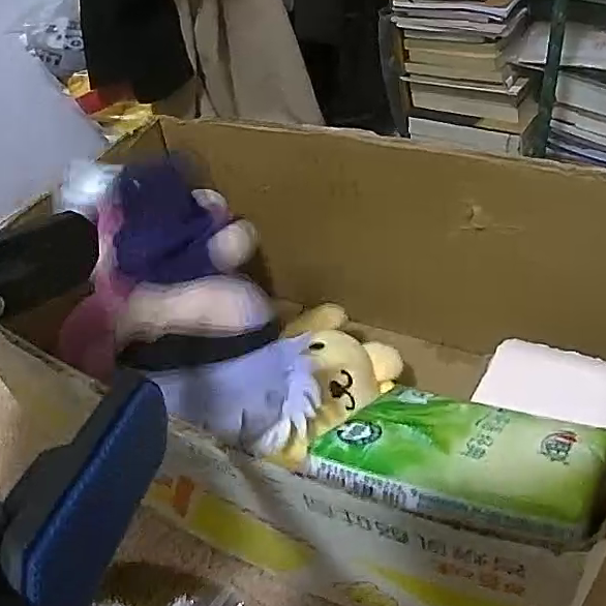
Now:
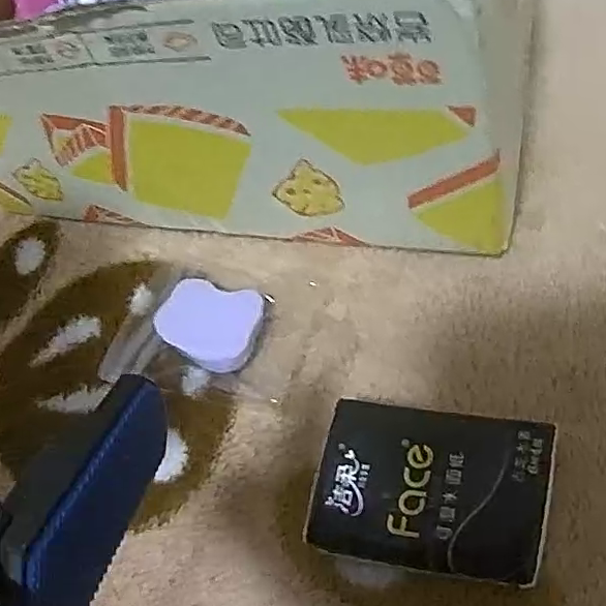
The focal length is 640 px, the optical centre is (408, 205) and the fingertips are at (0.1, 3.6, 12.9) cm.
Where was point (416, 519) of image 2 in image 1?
out of view
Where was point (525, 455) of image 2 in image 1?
out of view
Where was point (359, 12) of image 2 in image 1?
[459, 546]
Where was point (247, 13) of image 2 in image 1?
[343, 505]
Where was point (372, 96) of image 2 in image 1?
[452, 582]
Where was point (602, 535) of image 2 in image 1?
out of view
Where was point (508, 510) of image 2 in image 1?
out of view
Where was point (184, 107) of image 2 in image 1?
[258, 514]
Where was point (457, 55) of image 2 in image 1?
[547, 589]
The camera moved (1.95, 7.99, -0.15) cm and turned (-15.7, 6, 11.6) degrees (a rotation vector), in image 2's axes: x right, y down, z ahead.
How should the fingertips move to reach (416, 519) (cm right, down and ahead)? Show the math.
In image 1: out of view, so can't triangulate
Depth by eye ≈ 15.5 cm
Right of the camera ≈ 0.2 cm
Down from the camera ≈ 8.3 cm
Offset = (right, down, depth) − fingertips = (0.2, 8.3, 15.5) − (0.1, 3.6, 12.9) = (0.1, 4.7, 2.6) cm
Between the fingers? no
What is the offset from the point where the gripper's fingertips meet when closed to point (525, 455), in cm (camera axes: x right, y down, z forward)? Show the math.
In image 1: out of view, so can't triangulate
Depth by eye ≈ 15.9 cm
Right of the camera ≈ 3.1 cm
Down from the camera ≈ 6.7 cm
Offset = (right, down, depth) − fingertips = (3.1, 6.7, 15.9) − (0.1, 3.6, 12.9) = (3.0, 3.1, 3.0) cm
Between the fingers? no
